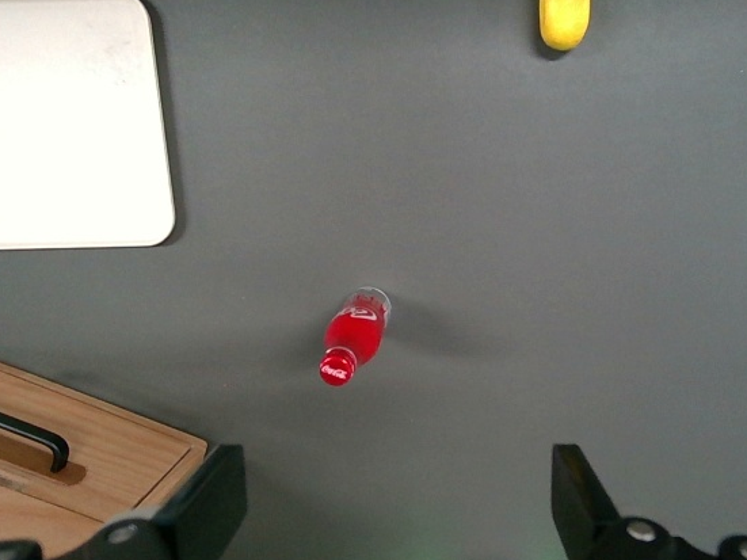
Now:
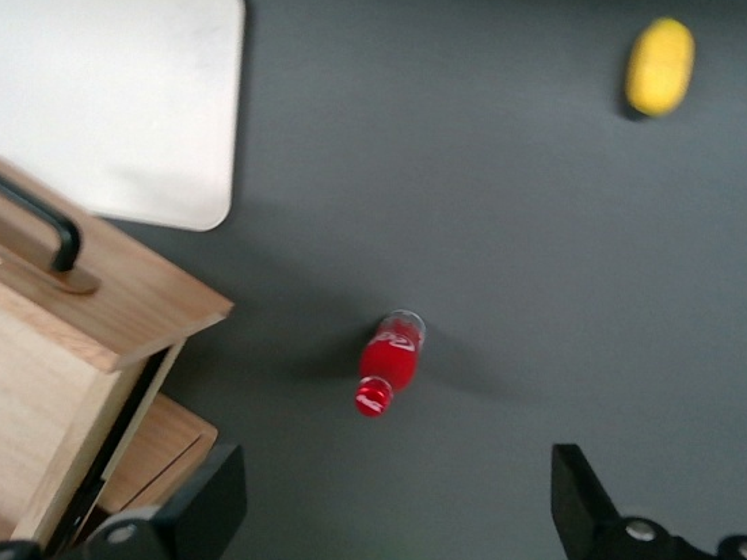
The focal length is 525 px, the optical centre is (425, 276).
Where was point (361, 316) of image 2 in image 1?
[326, 300]
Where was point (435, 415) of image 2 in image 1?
[417, 385]
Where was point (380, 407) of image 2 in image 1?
[345, 374]
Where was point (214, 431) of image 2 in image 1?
[204, 444]
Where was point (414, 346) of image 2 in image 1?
[376, 316]
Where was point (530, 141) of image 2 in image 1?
[456, 98]
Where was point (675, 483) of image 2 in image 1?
[662, 407]
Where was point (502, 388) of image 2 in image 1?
[476, 346]
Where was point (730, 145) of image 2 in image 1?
[648, 66]
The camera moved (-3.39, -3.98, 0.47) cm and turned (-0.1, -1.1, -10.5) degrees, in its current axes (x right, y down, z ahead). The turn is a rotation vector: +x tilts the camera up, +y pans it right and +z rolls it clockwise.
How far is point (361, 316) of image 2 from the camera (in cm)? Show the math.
Same point in image 1: (326, 300)
Lens distortion: small
Corrected for the turn = (326, 300) rotated by (0.1, 1.1, 10.5) degrees = (334, 282)
Parallax in y = 282 - 316 = -34 px
Pixels from centre = 282 - 276 = 6 px
Depth = (focal length * move down - pixels from centre * move ahead) / parallax = (525 * (-3.98) - 6 * 0.47) / (-34) = (-2089.5 - 2.82) / (-34) = -2092.32 / (-34) = 61.5 cm
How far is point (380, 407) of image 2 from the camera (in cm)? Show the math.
Same point in image 1: (345, 374)
Lens distortion: small
Corrected for the turn = (345, 374) rotated by (0.1, 1.1, 10.5) degrees = (339, 358)
Parallax in y = 358 - 407 = -49 px
Pixels from centre = 358 - 276 = 82 px
Depth = (focal length * move down - pixels from centre * move ahead) / parallax = (525 * (-3.98) - 82 * 0.47) / (-49) = (-2089.5 - 38.54) / (-49) = -2128.04 / (-49) = 43.4 cm
